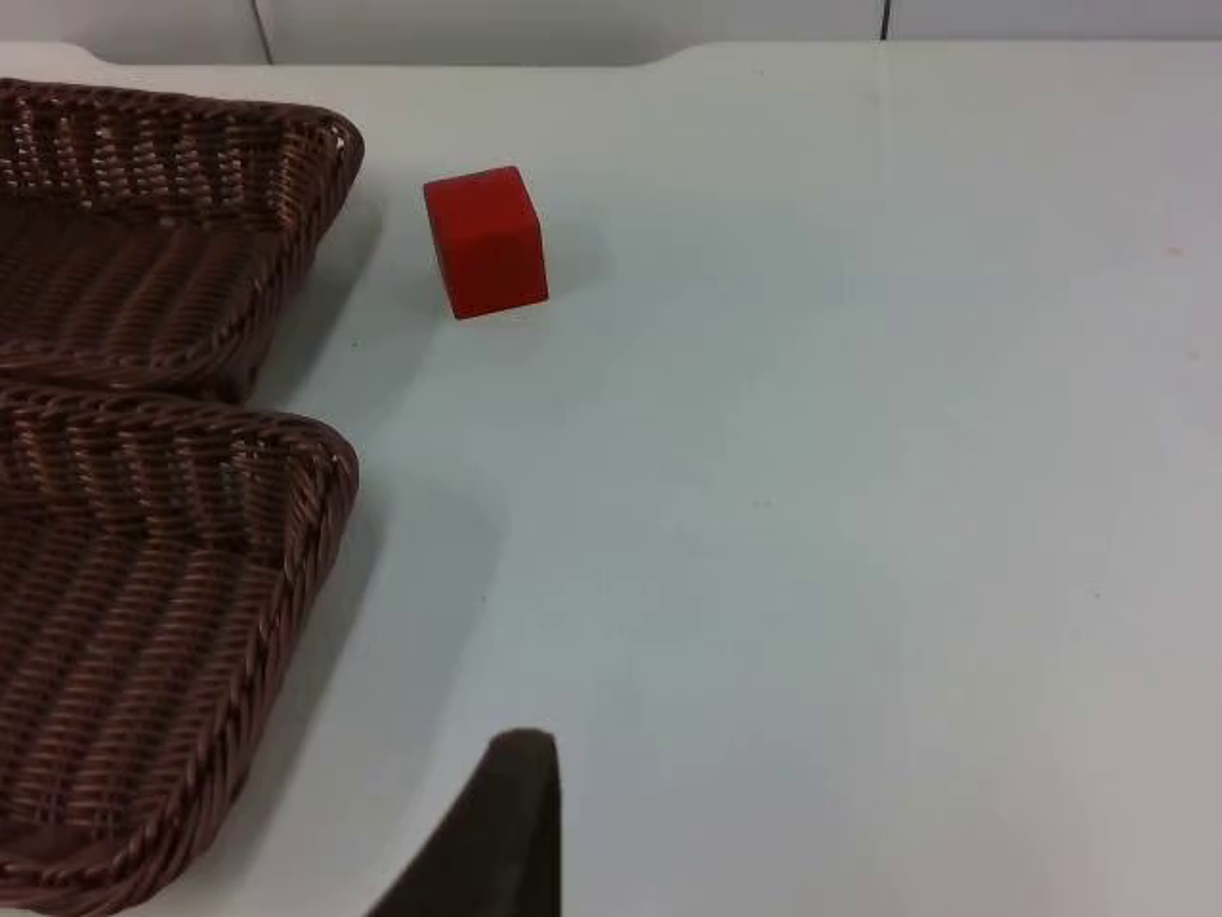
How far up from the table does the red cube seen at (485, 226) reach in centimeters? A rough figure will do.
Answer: 5cm.
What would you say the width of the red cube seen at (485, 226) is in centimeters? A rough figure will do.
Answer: 5cm.
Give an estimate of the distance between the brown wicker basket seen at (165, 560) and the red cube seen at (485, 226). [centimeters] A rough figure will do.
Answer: 21cm.
